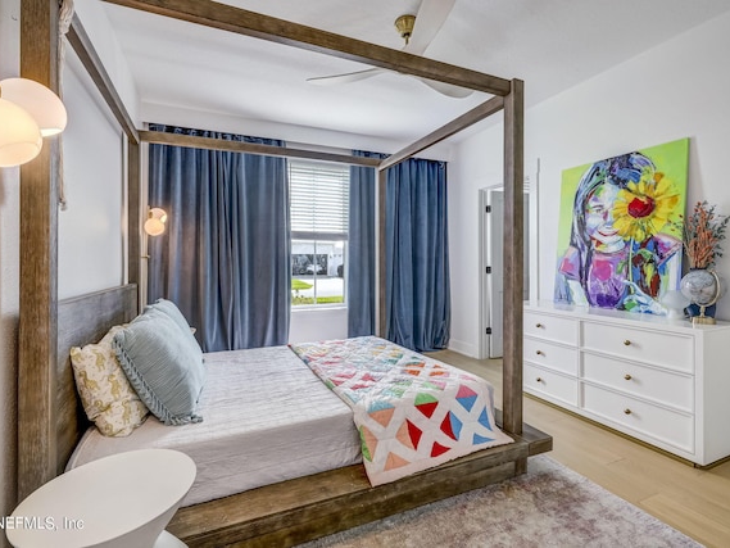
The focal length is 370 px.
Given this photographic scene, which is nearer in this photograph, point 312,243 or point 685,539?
point 685,539

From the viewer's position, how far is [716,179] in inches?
96.6

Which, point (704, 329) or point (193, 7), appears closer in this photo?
point (193, 7)

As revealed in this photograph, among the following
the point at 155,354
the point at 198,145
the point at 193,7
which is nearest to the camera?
the point at 193,7

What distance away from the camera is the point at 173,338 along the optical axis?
1.79 metres

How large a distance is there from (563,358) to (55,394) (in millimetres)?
3147

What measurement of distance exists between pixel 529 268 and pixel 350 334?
7.03ft

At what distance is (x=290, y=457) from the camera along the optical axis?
159 cm

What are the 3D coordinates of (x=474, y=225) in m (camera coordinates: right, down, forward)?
(1.33, -0.60, 4.53)

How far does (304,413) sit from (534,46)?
9.57 feet

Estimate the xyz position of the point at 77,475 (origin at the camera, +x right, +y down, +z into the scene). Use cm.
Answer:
(-85, 60, 106)

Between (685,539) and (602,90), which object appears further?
(602,90)

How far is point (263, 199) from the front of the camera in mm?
3863

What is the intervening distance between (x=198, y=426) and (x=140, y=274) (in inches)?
70.0

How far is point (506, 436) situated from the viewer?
1.96 meters

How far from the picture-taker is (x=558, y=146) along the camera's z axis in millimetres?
3499

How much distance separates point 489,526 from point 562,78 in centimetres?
339

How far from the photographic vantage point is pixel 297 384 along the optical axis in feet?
6.92

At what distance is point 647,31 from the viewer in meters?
2.56

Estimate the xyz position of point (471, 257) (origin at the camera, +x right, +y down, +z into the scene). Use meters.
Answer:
(1.32, -0.21, 4.60)

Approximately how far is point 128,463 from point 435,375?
5.18 ft

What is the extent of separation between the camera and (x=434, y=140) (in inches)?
100.0

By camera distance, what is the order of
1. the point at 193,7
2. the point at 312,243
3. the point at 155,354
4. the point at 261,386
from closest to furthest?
the point at 193,7 → the point at 155,354 → the point at 261,386 → the point at 312,243
